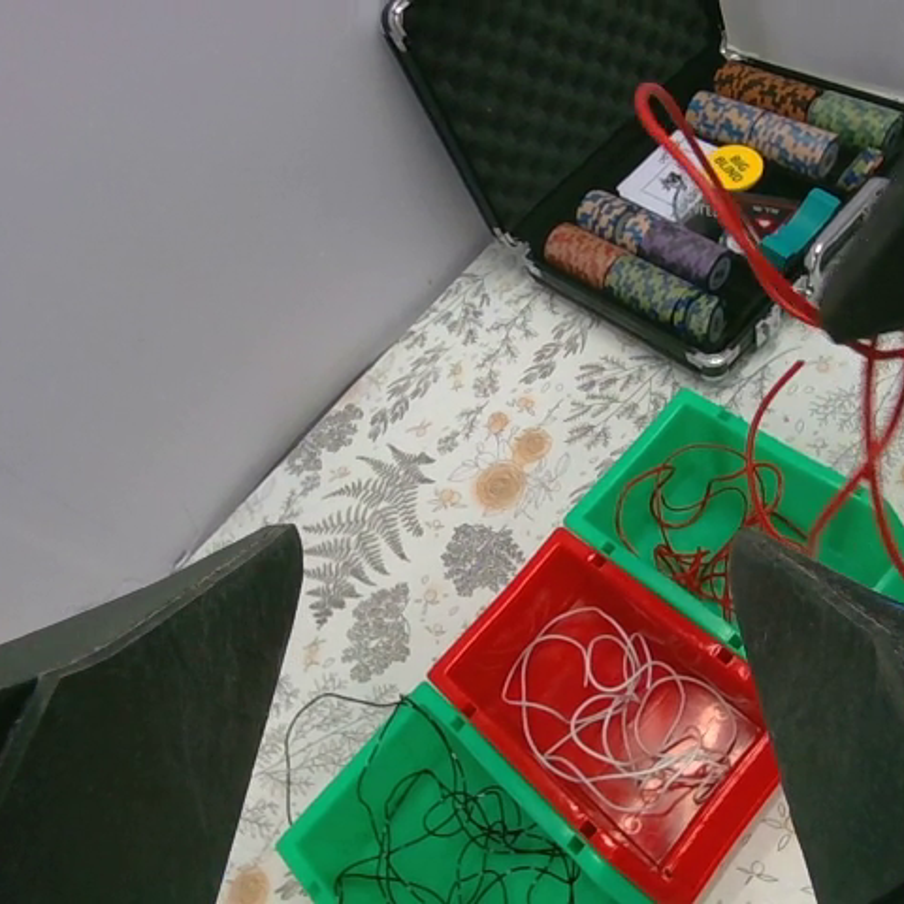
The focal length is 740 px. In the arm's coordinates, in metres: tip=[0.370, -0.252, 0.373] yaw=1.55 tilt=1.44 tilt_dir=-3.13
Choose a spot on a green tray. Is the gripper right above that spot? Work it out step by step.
Green tray: at (852, 550)
Going straight down, the gripper lands at: (663, 792)
Gap right in the image ≈ 0.131 m
Gap up in the image ≈ 0.133 m
Image right, in the arm's axes = (cos(yaw), sin(yaw)) = (cos(1.55), sin(1.55)) = (0.021, 1.000)
Image up, in the arm's axes = (-sin(yaw), cos(yaw)) = (-1.000, 0.021)
Move = gap right · image right + gap up · image up = 0.131 · (0.021, 1.000) + 0.133 · (-1.000, 0.021) = (-0.130, 0.134) m
Target = tip + move = (0.370, -0.252) + (-0.130, 0.134) = (0.240, -0.118) m
Distance to move = √((-0.130)² + 0.134²) = 0.187 m
Lined up (within 0.02 m)? 0.187 ≥ 0.02, so no
